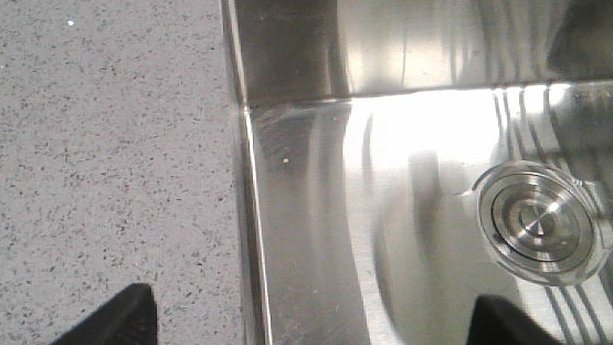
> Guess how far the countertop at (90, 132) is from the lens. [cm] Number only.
32.2
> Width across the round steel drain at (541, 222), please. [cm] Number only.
11.3
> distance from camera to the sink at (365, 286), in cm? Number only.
47.8
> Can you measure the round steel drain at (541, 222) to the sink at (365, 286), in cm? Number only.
19.7
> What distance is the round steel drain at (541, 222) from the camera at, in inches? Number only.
21.1
